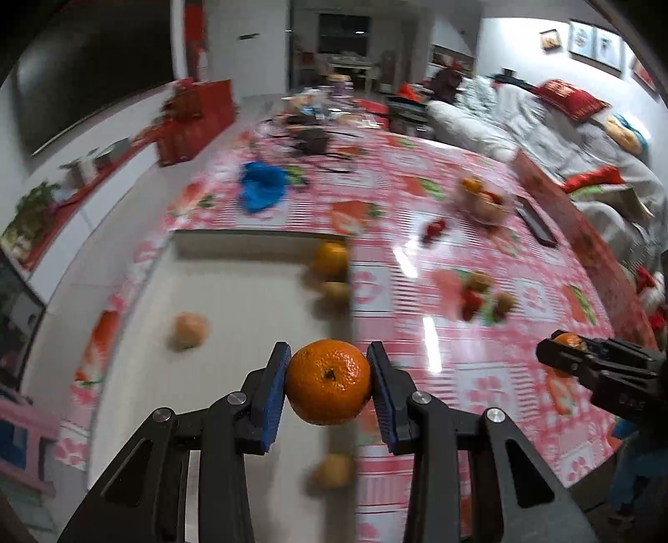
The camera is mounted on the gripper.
How far back from the lens is the white tray at pixel 234,293?
24.5 centimetres
Quick one: depth of the point at 529,398?
18.1 centimetres
Would the pale round fruit at pixel 190,330 be farther from the viewpoint than the point at 516,277? Return a boolean.
false
camera to the orange fruit at pixel 331,257 distance pls
24.3 centimetres
Where along the depth axis is the point at 127,248, counting from the camera?
103.1 centimetres
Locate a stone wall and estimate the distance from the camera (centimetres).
I don't see any stone wall in this image.
